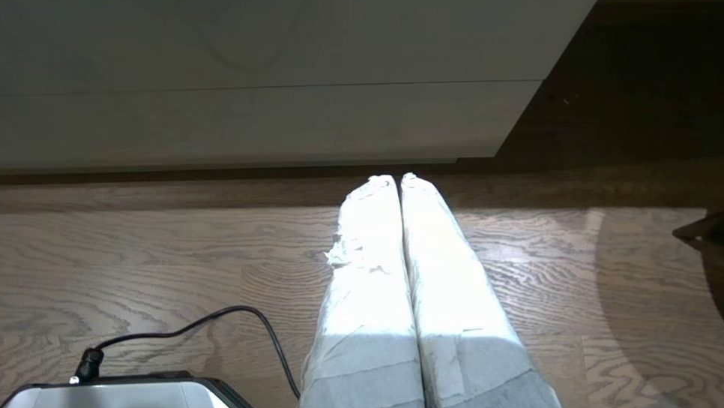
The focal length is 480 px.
**Question:** Estimate the camera's range to the point at (128, 214). [cm]
**Answer:** 92.1 cm

**Question:** Estimate the camera's range to the point at (605, 71). [cm]
**Answer:** 99.3 cm

**Question:** Estimate the camera's range to the point at (386, 85). [cm]
**Answer:** 60.3 cm

**Question:** Estimate the camera's range to the point at (703, 151). [cm]
**Answer:** 94.5 cm

**Question:** Estimate the camera's range to the point at (525, 183). [cm]
**Answer:** 92.6 cm

**Question:** Estimate the camera's range to the point at (106, 193). [cm]
**Answer:** 93.4 cm

**Question:** How far is the point at (703, 151) located from the point at (386, 85) (cm)?
**Answer:** 72.3 cm

**Question:** How far back from the lens is the point at (66, 328) (cm)?
**Answer:** 86.0 cm

